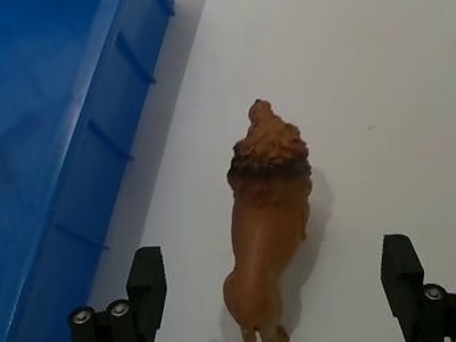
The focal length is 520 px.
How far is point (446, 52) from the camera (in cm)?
28.2
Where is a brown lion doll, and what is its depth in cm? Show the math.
Location: (267, 204)
Edge pixels: (231, 234), (306, 236)
Apparent span = sqrt((306 - 231)^2 + (236 - 234)^2) = 75 px
True span ≈ 3.0 cm
Depth = focal length * true span / apparent span = 520 * 3.0 / 75 = 20.8 cm
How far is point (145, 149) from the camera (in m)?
0.280
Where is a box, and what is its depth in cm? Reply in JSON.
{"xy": [121, 85], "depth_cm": 26.1}
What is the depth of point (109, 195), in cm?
25.9
